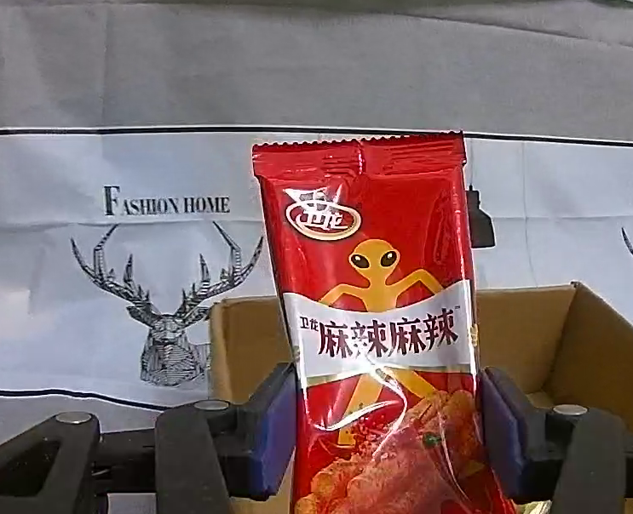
the surface at column 437, row 240 z-depth (cm) ... 16
the open cardboard box at column 601, row 339 → the surface at column 407, row 94 length (cm) ... 33
